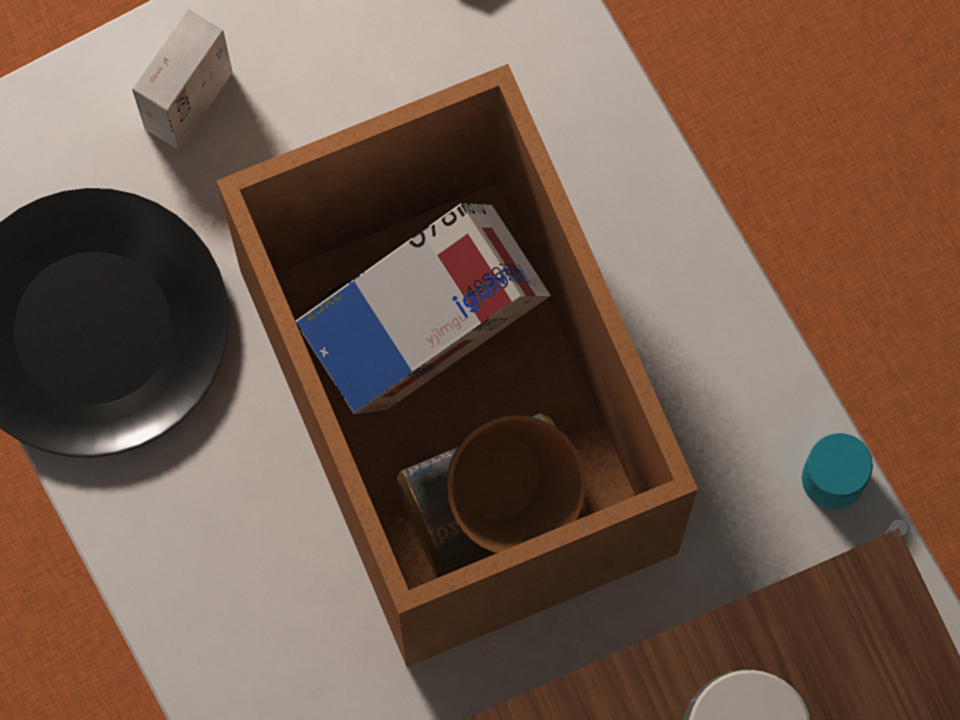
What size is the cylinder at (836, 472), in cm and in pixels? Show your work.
Real size ≈ 5.3 cm
Endpoints: (820, 505), (854, 437)
Size in pixels = √((854 - 820)² + (505 - 437)²) = 76 px
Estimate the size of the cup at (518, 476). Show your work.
Real size ≈ 9.0 cm
Endpoints: (450, 505), (577, 452)
Size in pixels = √((577 - 450)² + (505 - 452)²) = 138 px
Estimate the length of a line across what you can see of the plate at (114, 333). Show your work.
Real size ≈ 18.7 cm
Endpoints: (114, 189), (114, 454)
Size in pixels = 454 - 189 = 265 px
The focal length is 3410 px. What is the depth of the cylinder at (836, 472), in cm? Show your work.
Distance = focal length × real size / size in pixels = 3410 × 5.3 / 76 = 237.8 cm
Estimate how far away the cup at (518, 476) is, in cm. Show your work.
Distance = focal length × real size / size in pixels = 3410 × 9.0 / 138 = 222.4 cm
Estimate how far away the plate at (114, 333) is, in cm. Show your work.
Distance = focal length × real size / size in pixels = 3410 × 18.7 / 265 = 240.6 cm
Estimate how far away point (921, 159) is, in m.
3.285
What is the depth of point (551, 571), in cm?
217.0
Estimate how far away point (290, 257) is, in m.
2.340
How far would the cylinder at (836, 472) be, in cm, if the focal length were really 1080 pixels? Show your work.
Distance = focal length × real size / size in pixels = 1080 × 5.3 / 76 = 75.3 cm
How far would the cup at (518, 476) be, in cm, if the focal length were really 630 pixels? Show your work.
Distance = focal length × real size / size in pixels = 630 × 9.0 / 138 = 41.1 cm
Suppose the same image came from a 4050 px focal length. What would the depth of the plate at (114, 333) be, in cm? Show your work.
Distance = focal length × real size / size in pixels = 4050 × 18.7 / 265 = 285.8 cm
